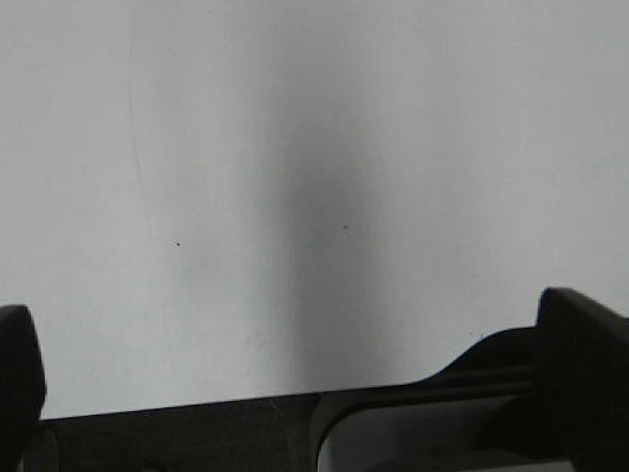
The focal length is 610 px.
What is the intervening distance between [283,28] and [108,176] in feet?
0.391

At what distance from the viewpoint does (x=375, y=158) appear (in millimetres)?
324

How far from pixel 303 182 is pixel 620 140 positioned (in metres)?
0.170

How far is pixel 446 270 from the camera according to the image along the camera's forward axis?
1.078 feet

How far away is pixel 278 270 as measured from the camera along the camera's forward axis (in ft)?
1.055

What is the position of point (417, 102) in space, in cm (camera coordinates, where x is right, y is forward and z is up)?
(5.5, 32.4, 7.0)

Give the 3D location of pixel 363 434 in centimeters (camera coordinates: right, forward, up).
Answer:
(4.9, 64.4, -20.1)

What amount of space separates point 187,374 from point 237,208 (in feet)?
0.292

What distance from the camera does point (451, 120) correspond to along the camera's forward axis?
326 millimetres

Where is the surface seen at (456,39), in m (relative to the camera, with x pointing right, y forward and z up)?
(0.075, 0.324, 0.104)

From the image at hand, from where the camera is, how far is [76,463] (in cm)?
103.6

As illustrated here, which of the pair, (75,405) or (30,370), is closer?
(30,370)

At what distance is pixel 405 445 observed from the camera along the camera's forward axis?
64.6cm

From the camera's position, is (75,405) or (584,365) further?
(75,405)

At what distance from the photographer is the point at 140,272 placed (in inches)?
12.45

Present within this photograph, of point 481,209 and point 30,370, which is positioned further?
point 481,209

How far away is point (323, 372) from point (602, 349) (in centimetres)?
23.3

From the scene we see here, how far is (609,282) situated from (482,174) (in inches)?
3.44

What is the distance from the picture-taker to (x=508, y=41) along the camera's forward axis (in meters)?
0.326

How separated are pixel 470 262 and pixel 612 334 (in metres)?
0.231

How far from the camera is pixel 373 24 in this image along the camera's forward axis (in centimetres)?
32.0
